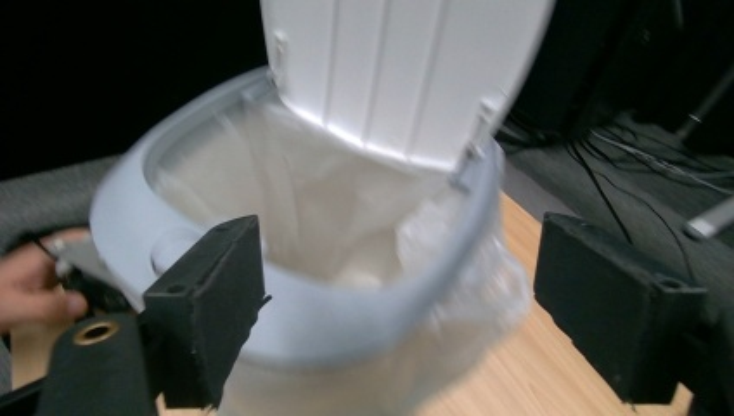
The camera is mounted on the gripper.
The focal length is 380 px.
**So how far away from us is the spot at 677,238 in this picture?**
139.9 centimeters from the camera.

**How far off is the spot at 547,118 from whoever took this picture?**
About 164.0 centimeters.

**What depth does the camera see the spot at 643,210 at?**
Somewhere near 148.7 centimeters.

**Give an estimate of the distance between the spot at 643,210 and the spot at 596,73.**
Around 57.6 centimeters, point to point.

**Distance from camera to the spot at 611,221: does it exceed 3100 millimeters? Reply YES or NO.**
NO

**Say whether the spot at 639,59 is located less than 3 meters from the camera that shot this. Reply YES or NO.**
YES

